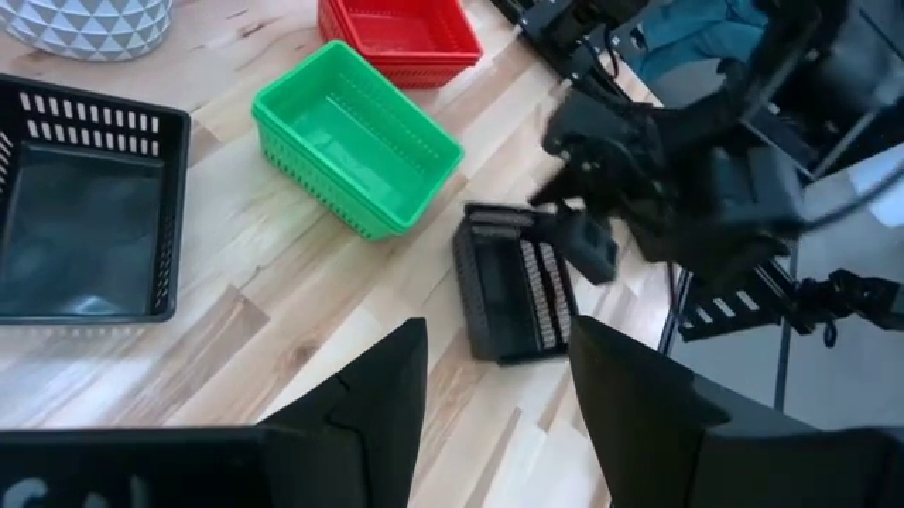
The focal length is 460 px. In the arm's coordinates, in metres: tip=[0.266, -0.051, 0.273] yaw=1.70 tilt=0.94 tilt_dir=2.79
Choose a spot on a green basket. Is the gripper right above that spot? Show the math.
Green basket: pixel (349, 138)
Going straight down, the gripper lands at: (261, 429)
Gap right in the image ≈ 0.032 m
Gap up in the image ≈ 0.268 m
Image right, in the arm's axes = (cos(yaw), sin(yaw)) = (cos(1.70), sin(1.70)) = (-0.129, 0.992)
Image up, in the arm's axes = (-sin(yaw), cos(yaw)) = (-0.992, -0.129)
Move = gap right × image right + gap up × image up = 0.032 × (-0.129, 0.992) + 0.268 × (-0.992, -0.129) = (-0.270, -0.003) m
New position = tip + move = (0.266, -0.051) + (-0.270, -0.003) = (-0.004, -0.054) m
Distance to move = √((-0.270)² + (-0.003)²) = 0.270 m
Lined up (within 0.02 m)? 0.270 ≥ 0.02, so no
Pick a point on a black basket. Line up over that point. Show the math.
Black basket: pixel (510, 267)
Going straight down, the gripper lands at: (261, 429)
Gap right in the image ≈ 0.209 m
Gap up in the image ≈ 0.166 m
Image right, in the arm's axes = (cos(yaw), sin(yaw)) = (cos(1.70), sin(1.70)) = (-0.129, 0.992)
Image up, in the arm's axes = (-sin(yaw), cos(yaw)) = (-0.992, -0.129)
Move = gap right × image right + gap up × image up = 0.209 × (-0.129, 0.992) + 0.166 × (-0.992, -0.129) = (-0.192, 0.186) m
New position = tip + move = (0.266, -0.051) + (-0.192, 0.186) = (0.074, 0.135) m
Distance to move = √((-0.192)² + 0.186²) = 0.267 m
Lined up before the move (within 0.02 m)? 0.267 ≥ 0.02, so no
